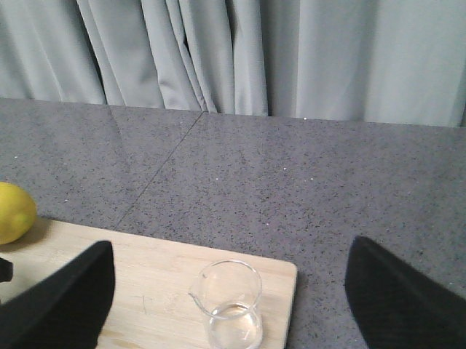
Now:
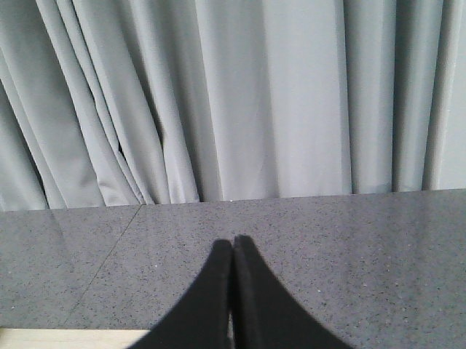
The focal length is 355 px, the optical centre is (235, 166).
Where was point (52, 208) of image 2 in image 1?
[110, 104]
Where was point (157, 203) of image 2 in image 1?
[220, 111]
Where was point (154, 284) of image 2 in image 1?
[215, 198]
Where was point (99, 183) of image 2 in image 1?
[159, 82]
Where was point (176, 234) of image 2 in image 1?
[240, 148]
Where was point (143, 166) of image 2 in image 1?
[209, 67]
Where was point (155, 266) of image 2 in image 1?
[216, 179]
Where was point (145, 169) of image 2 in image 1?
[211, 71]
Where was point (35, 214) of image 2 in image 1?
[93, 108]
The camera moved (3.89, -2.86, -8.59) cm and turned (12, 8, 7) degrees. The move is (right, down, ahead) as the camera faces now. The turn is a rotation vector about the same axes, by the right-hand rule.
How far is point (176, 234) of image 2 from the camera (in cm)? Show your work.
Match in image 1: (240, 148)
Lens distortion: small
Without the rotation = (240, 148) rotated by (-12, -8, -7) degrees = (192, 226)
Disparity in x = 192 - 176 = 16 px
Pixels from centre = 192 - 235 = -43 px
Depth = (focal length * move right - pixels from centre * move ahead) / disparity = (355 * 3.89 - (-43) * (-8.59)) / 16 = (1380.95 - 369.37) / 16 = 1011.58 / 16 = 63.2 cm
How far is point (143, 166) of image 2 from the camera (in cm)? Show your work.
Match in image 1: (209, 67)
Lens distortion: small
Without the rotation = (209, 67) rotated by (-12, -8, -7) degrees = (153, 149)
Disparity in y = 149 - 166 = -17 px
Pixels from centre = 149 - 166 = -17 px
Depth = (focal length * move down - pixels from centre * move ahead) / disparity = (355 * (-2.86) - (-17) * (-8.59)) / (-17) = (-1015.3 - 146.03) / (-17) = -1161.33 / (-17) = 68.3 cm
